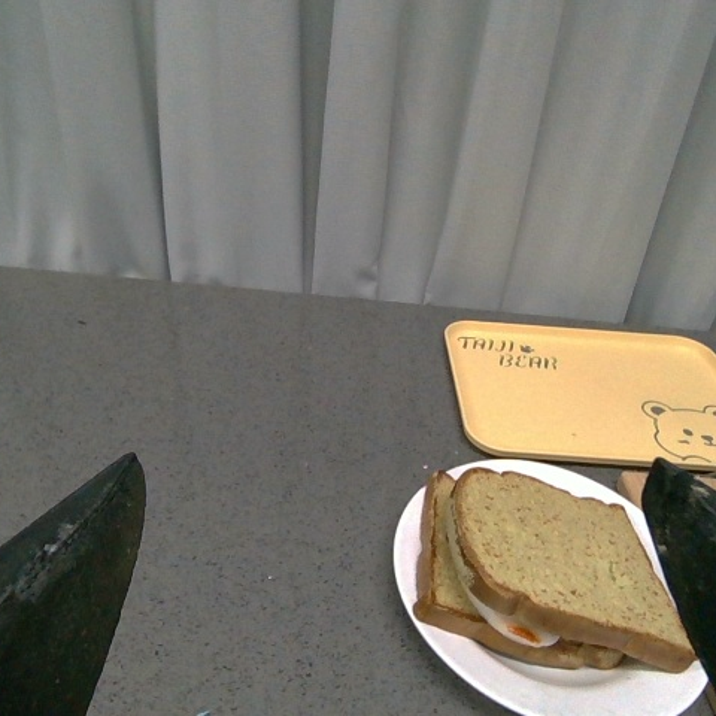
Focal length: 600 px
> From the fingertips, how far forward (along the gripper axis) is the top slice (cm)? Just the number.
16.4
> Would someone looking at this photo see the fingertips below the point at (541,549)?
no
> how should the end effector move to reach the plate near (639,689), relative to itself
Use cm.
16.1 right, 25.6 down and 11.7 forward
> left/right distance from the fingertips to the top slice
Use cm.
11.7 right
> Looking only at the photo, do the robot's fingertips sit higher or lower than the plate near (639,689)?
higher
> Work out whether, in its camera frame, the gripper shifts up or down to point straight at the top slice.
down
